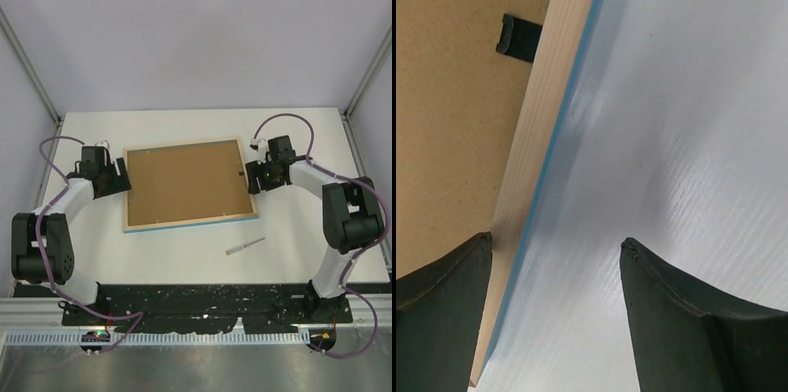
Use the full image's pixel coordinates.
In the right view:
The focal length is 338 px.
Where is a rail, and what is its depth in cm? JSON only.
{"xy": [542, 108], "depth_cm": 13.2}
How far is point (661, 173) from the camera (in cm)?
15.3
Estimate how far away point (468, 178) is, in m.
0.156
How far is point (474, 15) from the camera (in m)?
0.134
